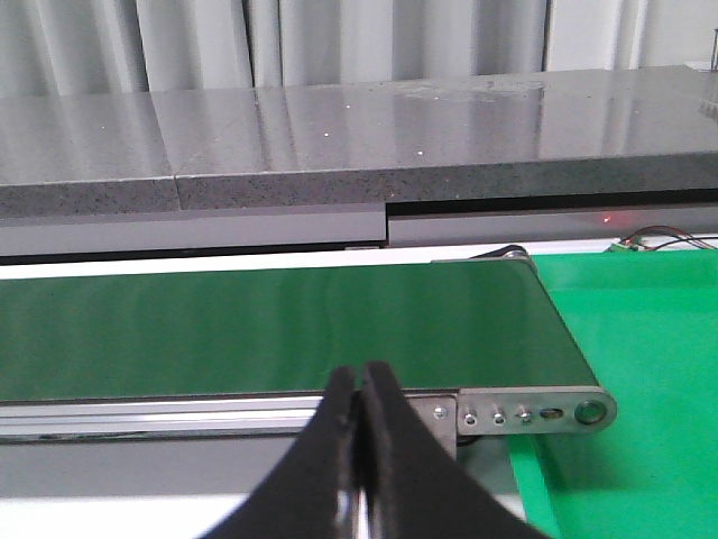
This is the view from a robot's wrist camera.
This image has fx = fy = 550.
Please tell me the depth of the spot at 598,17 as seen from the camera. Give it in metres. 1.090
Please tell me the depth of the spot at 287,337 as seen from the camera. Give it in metres. 0.349
Please tell me the depth of the spot at 358,218 as seen from the camera. Give it in metres. 0.619
